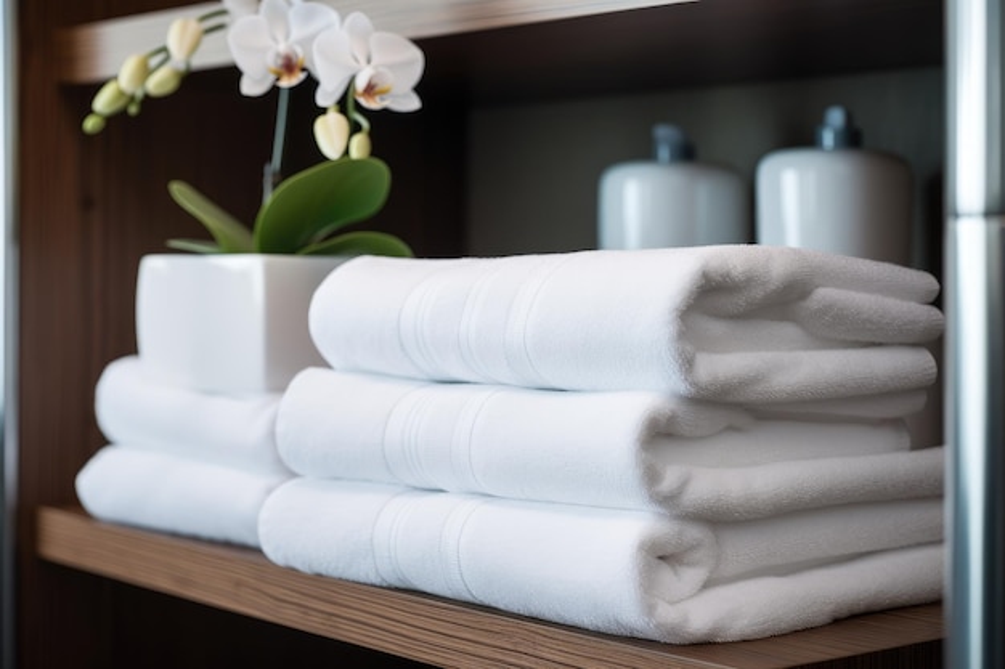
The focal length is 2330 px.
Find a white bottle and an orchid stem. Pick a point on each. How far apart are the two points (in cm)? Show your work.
White bottle: pixel (835, 196), depth: about 164.3 cm
Orchid stem: pixel (276, 146), depth: about 177.6 cm
Offset across the image: about 41.0 cm
Depth offset = 177.6 - 164.3 = 13.3 cm
Distance = sqrt(offset across the image^2 + depth offset^2) = sqrt(41.0^2 + 13.3^2) = 43.1 cm
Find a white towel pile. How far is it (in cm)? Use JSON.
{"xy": [620, 438], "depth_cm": 136.2}
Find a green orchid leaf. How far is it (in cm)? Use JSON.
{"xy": [320, 204], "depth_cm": 169.7}
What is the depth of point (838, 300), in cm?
144.3
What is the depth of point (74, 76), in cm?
182.5
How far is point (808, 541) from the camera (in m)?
1.440
